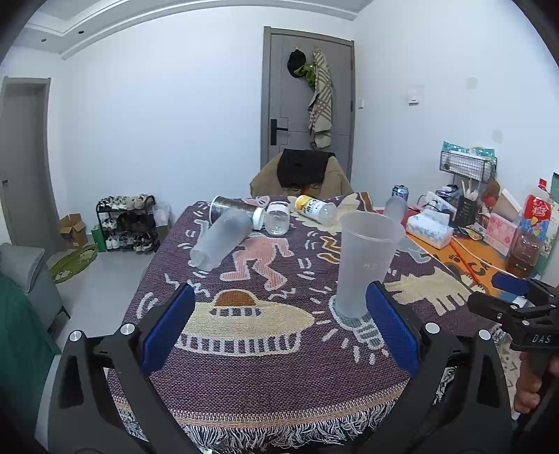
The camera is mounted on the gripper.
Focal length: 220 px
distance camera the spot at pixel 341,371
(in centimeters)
Looks like 21.5 centimeters.

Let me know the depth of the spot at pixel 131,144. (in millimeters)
That's 1569 millimeters.

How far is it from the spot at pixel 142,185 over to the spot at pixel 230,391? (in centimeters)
roughly 208.4 centimeters

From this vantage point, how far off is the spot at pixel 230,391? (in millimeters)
Estimated at 186 millimeters.

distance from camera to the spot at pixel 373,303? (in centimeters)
Roughly 10.1 centimeters.

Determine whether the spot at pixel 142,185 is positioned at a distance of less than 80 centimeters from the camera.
No

